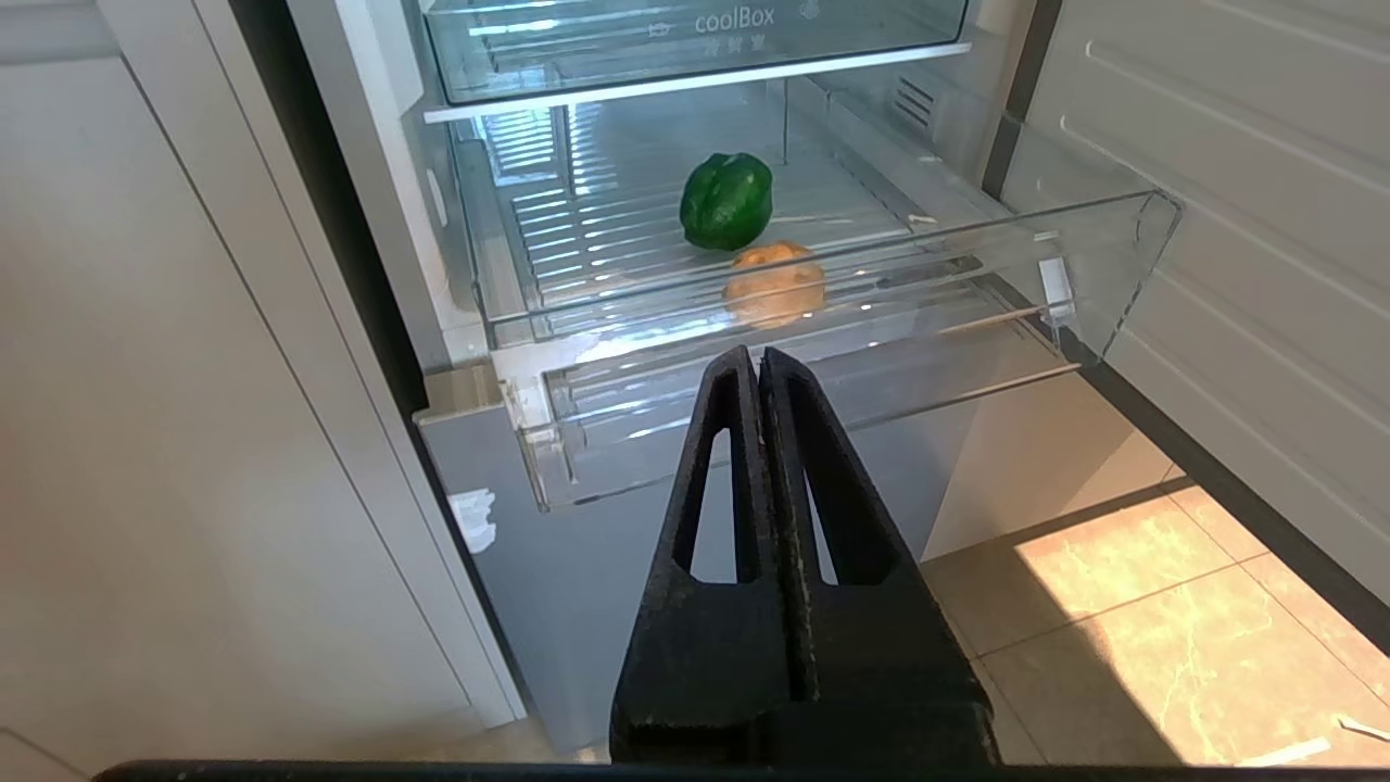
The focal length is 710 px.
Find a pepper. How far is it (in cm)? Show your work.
Position in the image: (725, 199)
Edge pixels: (725, 154), (725, 249)
Apparent span = 249 - 154 = 95 px
Real span: about 8.1 cm
Distance from the camera = focal length * real span / apparent span = 710 * 8.1 / 95 = 60.5 cm
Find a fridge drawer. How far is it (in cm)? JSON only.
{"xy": [528, 55], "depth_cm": 51.7}
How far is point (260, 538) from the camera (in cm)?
72.1
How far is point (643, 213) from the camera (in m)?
0.68
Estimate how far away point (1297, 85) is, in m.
0.37
